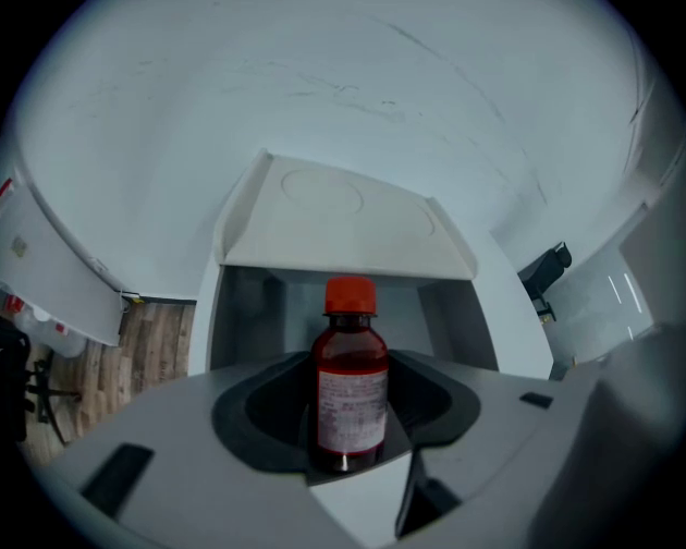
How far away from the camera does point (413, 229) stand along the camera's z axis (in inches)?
6.17

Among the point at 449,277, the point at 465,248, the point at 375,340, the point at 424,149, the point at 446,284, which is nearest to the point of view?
the point at 375,340

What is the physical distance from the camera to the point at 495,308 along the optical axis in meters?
0.268

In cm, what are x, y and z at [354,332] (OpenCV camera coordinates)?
(0.6, 3.2, 8.7)

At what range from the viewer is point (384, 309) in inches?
6.67

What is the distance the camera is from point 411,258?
5.12 inches

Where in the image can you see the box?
[346,219]

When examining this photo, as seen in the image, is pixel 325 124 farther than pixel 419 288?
Yes

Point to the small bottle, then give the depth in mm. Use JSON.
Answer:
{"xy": [351, 377], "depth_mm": 73}

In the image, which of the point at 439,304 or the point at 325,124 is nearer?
the point at 439,304

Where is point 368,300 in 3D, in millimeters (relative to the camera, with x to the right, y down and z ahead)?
(14, 15, 91)

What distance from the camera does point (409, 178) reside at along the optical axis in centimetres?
34.2

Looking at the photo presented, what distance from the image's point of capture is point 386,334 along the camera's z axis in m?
0.156

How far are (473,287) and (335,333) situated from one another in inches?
7.06

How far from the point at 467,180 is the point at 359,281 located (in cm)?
50.1

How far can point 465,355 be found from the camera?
6.15 inches

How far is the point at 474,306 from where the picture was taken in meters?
0.161

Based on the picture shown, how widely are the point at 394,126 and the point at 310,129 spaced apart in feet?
0.514

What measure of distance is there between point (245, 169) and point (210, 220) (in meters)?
0.171
